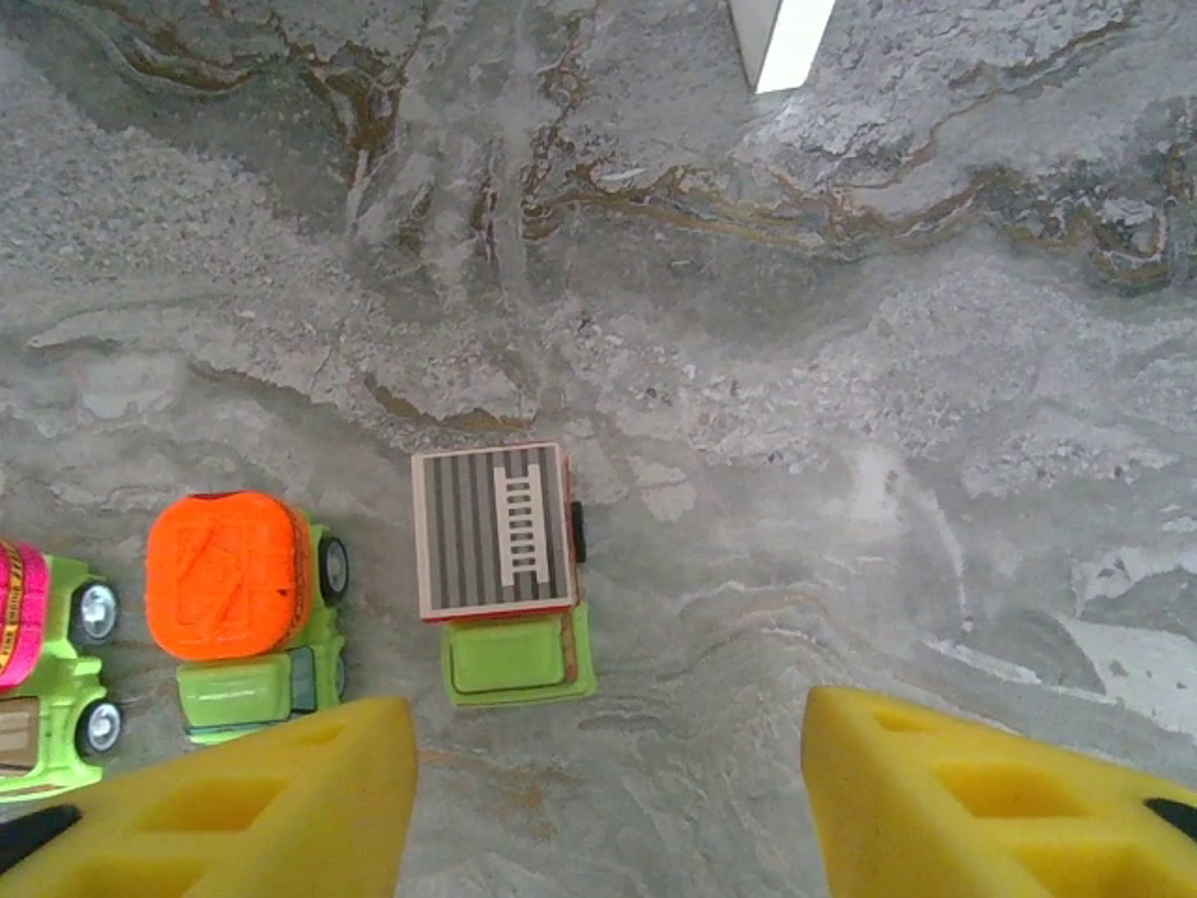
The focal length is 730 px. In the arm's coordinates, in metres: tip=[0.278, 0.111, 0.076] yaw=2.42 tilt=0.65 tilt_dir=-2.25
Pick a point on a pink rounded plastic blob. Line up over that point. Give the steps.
Pink rounded plastic blob: pixel (34, 597)
Going straight down, the gripper lands at: (620, 678)
Gap right in the picture ≈ -0.110 m
Gap up in the picture ≈ 0.019 m
Picture right, in the arm's axes = (cos(yaw), sin(yaw)) = (cos(2.42), sin(2.42)) = (-0.751, 0.661)
Picture up, in the arm's axes = (-sin(yaw), cos(yaw)) = (-0.661, -0.751)
Move = gap right * picture right + gap up * picture up = -0.110 * (-0.751, 0.661) + 0.019 * (-0.661, -0.751) = (0.070, -0.087) m
Goal = tip + move = (0.278, 0.111) + (0.070, -0.087) = (0.348, 0.024) m
Length of the move = sqrt(0.070^2 + (-0.087)^2) = 0.112 m
Lined up before moving (within 0.02 m)? 0.112 >= 0.02, so no
